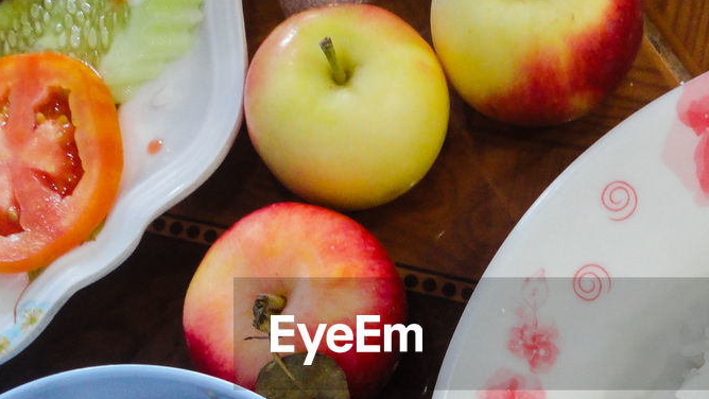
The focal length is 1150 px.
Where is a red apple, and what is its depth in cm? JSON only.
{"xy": [297, 298], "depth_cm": 27.0}
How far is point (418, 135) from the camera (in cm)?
27.9
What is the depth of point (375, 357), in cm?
27.5
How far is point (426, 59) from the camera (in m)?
0.28
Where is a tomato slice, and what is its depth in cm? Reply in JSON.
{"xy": [16, 163], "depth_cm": 28.7}
